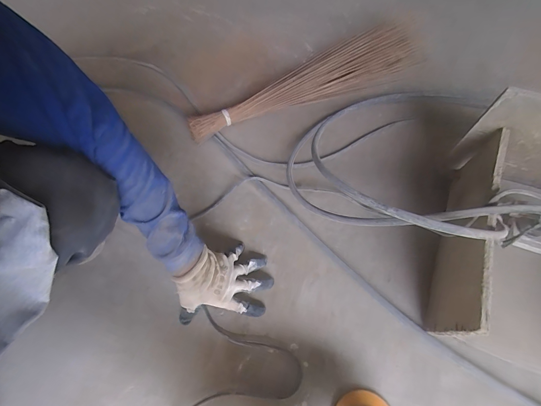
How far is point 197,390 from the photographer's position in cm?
45.3

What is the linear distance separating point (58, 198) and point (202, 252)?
0.23 meters

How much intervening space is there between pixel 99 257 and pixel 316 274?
42.7cm

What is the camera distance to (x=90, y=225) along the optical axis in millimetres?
278

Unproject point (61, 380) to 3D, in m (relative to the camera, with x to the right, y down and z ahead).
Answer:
(-0.340, 0.290, 0.459)

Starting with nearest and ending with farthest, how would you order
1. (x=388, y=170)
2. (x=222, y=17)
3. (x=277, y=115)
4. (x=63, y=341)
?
1. (x=63, y=341)
2. (x=388, y=170)
3. (x=277, y=115)
4. (x=222, y=17)

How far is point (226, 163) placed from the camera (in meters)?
0.67

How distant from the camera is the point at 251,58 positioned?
88.8 centimetres

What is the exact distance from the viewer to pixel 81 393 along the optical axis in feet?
1.49

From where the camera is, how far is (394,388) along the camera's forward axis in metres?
0.44

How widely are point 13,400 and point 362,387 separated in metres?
0.55

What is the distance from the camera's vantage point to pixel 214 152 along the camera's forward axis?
2.263 feet

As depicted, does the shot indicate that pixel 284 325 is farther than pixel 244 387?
Yes

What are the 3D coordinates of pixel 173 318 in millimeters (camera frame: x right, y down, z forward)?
(-176, 210, 511)

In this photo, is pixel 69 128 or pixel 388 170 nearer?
pixel 69 128

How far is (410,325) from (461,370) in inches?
3.53

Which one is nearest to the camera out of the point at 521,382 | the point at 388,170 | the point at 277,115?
the point at 521,382

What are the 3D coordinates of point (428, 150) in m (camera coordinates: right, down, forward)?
(0.363, -0.120, 0.647)

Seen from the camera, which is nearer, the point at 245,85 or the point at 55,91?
the point at 55,91

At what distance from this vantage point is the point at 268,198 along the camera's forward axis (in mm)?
621

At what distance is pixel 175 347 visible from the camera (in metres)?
0.49

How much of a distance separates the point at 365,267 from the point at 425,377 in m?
0.19

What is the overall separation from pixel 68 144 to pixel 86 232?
0.311 feet
